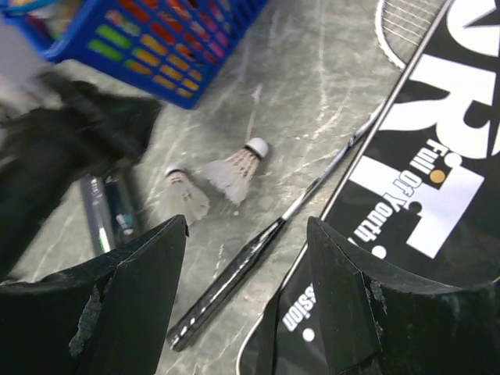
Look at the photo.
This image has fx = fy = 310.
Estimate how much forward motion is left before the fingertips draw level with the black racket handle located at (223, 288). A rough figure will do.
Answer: Roughly 6 centimeters
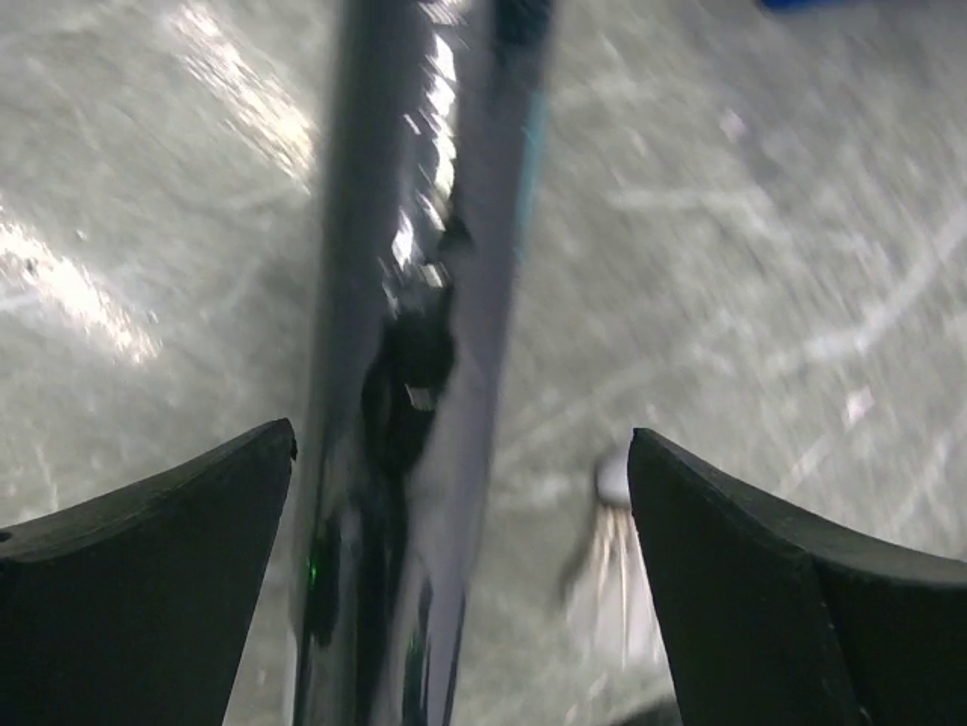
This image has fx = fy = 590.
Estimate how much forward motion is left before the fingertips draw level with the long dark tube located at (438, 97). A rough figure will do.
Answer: Roughly 7 centimeters
